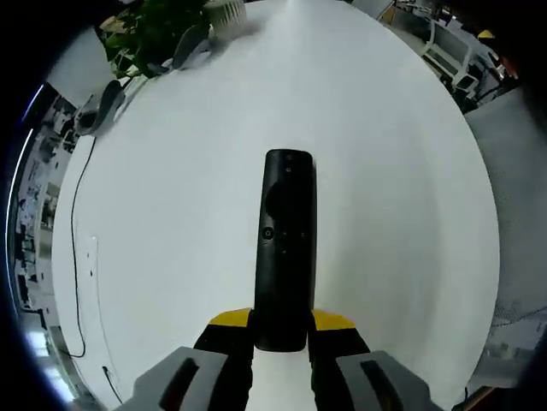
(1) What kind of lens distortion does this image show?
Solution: Wide-angle fisheye distortion
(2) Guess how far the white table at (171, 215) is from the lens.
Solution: 152 mm.
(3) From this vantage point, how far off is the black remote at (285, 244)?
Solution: 116 mm.
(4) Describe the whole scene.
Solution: A gripper with yellow-marked fingertips is positioned at one end of a black remote control lying on a white table. A leafy green plant and some dark cables are near the table's left side. The cluttered background looks like an office or lab, with a chair visible at the upper right.
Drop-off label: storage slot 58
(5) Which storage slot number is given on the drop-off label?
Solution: Slot 58
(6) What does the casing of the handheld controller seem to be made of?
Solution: Black plastic
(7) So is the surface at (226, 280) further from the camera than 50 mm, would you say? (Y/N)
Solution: Y.
